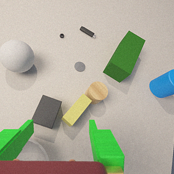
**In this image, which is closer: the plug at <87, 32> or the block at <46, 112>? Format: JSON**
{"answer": "block"}

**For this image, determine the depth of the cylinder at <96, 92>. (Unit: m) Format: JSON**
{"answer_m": 0.209}

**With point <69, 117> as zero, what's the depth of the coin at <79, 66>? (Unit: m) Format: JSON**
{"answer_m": 0.074}

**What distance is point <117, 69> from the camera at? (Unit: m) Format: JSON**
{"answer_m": 0.241}

